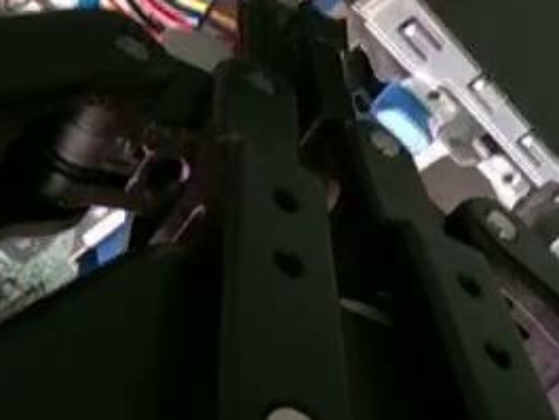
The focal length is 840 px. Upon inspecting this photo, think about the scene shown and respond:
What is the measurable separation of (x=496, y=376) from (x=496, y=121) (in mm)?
132

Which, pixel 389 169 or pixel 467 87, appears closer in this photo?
pixel 389 169

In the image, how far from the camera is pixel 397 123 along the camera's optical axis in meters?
0.211

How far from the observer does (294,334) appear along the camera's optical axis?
0.249ft

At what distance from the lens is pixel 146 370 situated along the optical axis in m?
0.075

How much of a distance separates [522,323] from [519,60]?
0.300 feet

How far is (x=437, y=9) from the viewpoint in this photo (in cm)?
18.1

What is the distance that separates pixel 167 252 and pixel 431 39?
11.9cm

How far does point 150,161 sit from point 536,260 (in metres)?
0.055

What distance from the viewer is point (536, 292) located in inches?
4.54

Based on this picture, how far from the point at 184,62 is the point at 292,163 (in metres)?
0.027

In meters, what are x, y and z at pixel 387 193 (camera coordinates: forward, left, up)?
(0.116, -0.015, 0.003)

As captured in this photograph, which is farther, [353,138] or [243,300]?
[353,138]

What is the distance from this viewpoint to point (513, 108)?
0.665ft

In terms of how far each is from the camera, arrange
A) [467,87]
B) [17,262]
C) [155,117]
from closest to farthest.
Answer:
1. [155,117]
2. [467,87]
3. [17,262]

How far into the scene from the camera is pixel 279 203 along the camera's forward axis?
0.311 ft

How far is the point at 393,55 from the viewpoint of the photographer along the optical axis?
20.8 centimetres

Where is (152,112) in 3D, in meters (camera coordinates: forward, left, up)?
(0.109, 0.017, 0.013)

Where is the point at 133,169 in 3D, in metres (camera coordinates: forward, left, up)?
(0.112, 0.020, 0.005)

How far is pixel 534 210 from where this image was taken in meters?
0.231

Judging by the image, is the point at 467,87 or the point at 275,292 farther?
the point at 467,87

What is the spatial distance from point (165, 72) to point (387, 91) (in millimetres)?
110

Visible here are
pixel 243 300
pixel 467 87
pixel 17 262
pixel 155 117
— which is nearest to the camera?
pixel 243 300
